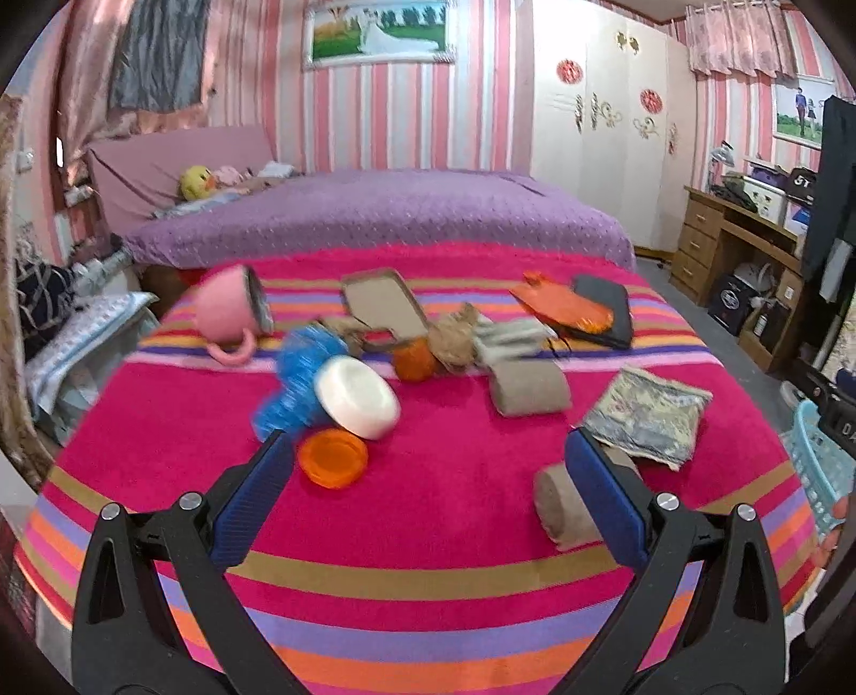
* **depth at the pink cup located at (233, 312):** 27.3 cm
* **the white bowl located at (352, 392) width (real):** 6.1 cm
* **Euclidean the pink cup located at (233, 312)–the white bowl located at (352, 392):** 16.1 cm
